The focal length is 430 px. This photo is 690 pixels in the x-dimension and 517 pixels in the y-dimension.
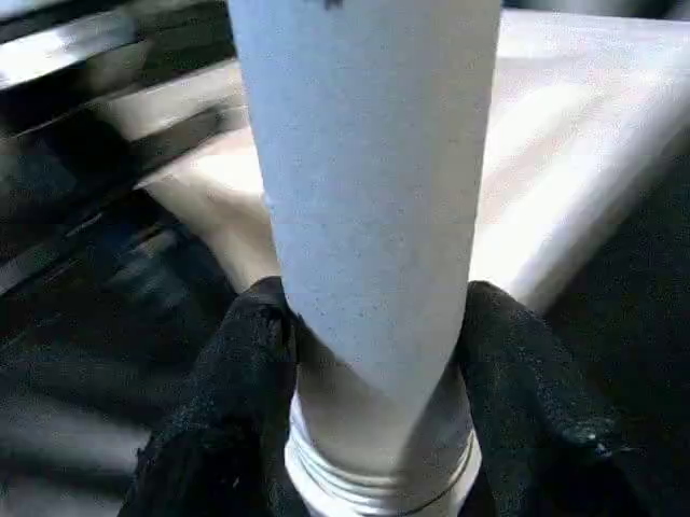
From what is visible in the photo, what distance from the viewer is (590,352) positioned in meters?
0.184

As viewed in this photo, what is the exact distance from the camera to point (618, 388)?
17.0cm

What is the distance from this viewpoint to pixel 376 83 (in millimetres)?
52

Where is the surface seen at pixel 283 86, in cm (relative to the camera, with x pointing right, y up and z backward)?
(-0.8, 2.2, -5.4)

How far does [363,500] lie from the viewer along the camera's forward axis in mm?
89

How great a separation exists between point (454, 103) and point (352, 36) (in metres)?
0.016

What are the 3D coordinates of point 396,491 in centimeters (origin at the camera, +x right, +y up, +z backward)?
(1.1, -4.8, -8.8)

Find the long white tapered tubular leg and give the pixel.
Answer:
[367,182]

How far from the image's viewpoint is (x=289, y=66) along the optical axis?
0.053 meters

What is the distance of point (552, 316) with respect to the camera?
0.656ft

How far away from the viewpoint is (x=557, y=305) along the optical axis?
204mm

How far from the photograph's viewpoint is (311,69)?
0.052 m
